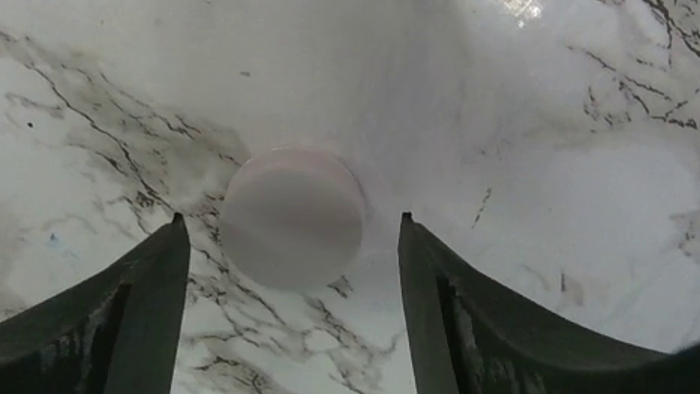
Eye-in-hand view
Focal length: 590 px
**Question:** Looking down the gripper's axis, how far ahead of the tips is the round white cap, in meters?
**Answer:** 0.01

